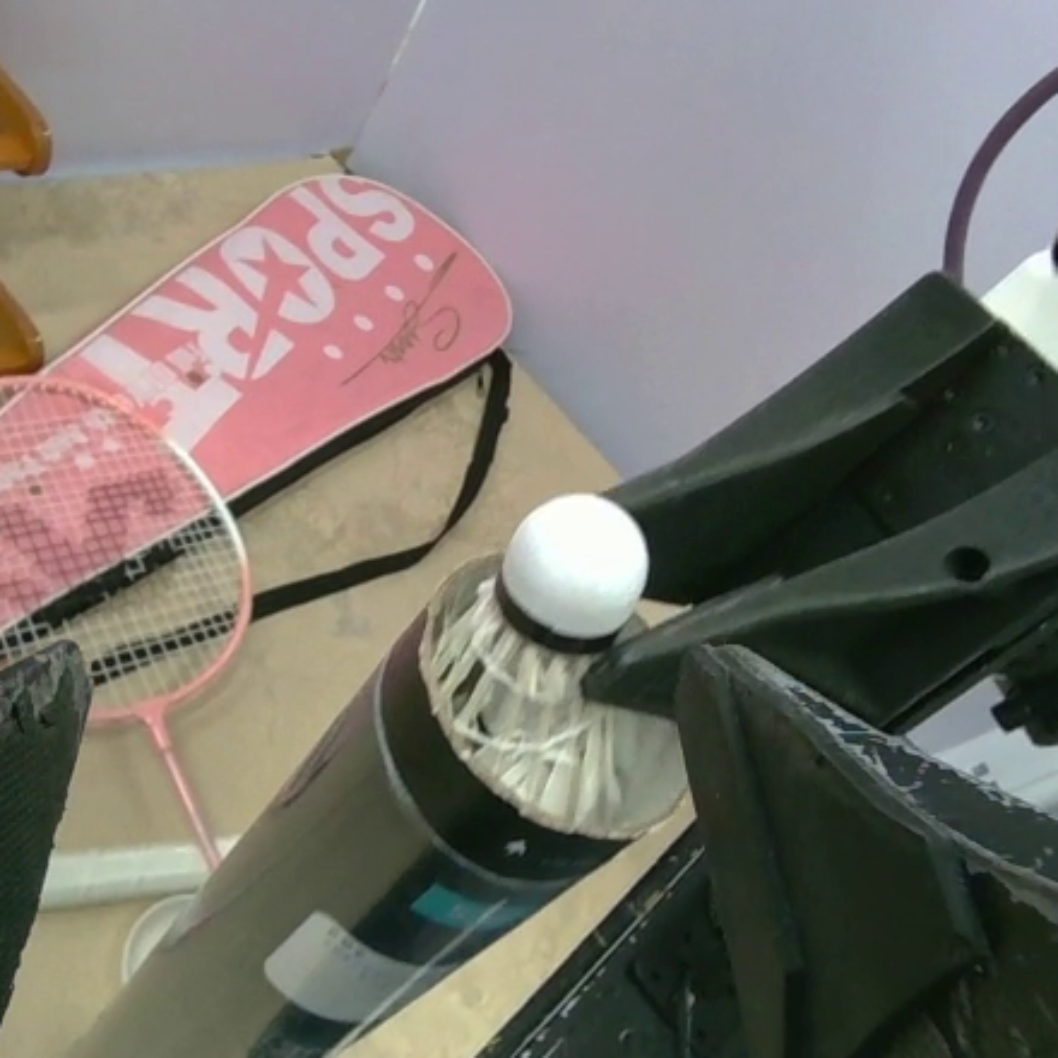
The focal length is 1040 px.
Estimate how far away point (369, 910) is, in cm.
23.3
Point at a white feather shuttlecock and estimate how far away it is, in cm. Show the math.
Position in the image: (583, 763)
Edges: (521, 525), (572, 831)
Span in the image = sqrt((572 - 521)^2 + (831 - 525)^2) = 310 px
Actual span ≈ 5.9 cm
Distance = focal length * actual span / span in the image = 1040 * 5.9 / 310 = 19.8 cm
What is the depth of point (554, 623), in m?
0.189
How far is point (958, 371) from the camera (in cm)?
23.0
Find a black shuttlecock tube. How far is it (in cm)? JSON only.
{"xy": [390, 866], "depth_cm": 22.2}
